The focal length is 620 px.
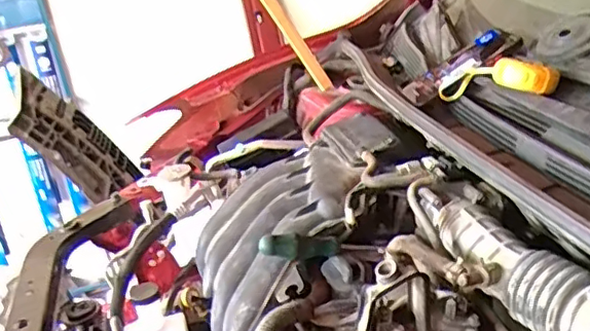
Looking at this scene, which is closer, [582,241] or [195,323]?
[582,241]

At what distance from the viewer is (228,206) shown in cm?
91.6

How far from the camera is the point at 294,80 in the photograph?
124.4 centimetres

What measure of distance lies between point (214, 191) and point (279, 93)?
0.265 m

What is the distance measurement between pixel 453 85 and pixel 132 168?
167.3cm

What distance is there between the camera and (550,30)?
0.801 meters

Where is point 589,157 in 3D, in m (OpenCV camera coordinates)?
(0.287, -0.008, 0.601)

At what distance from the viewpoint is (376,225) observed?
2.655 feet

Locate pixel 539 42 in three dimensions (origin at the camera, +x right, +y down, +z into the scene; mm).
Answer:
(313, -158, 790)

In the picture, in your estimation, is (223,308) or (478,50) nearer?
(223,308)

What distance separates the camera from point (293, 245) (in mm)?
693

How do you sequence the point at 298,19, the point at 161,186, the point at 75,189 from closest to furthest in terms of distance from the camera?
the point at 161,186
the point at 75,189
the point at 298,19

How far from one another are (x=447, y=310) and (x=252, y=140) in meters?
0.565

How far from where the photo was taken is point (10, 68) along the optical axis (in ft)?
6.286

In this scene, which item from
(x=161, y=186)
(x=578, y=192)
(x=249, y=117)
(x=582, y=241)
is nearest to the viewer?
(x=582, y=241)

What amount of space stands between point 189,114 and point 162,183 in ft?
0.867

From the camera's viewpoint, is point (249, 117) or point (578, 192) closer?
point (578, 192)

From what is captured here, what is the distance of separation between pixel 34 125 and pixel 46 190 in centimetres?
40.0

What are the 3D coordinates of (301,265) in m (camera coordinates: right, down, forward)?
(0.008, 0.119, 0.730)

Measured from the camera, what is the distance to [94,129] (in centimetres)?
204.9

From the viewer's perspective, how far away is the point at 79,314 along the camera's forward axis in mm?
794

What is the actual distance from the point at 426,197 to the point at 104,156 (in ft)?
5.131

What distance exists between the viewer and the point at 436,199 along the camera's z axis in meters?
0.790
